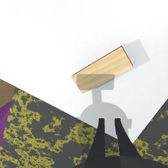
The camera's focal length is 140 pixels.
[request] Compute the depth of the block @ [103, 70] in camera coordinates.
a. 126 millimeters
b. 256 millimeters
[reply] b
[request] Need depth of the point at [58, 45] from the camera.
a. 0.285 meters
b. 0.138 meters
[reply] a
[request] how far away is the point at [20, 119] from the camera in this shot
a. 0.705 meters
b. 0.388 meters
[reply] b
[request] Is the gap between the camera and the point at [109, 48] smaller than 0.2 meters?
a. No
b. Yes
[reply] a
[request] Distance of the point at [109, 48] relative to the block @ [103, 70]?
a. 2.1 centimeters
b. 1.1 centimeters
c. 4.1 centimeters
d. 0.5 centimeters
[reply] c
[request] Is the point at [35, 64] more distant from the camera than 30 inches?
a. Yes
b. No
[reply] b
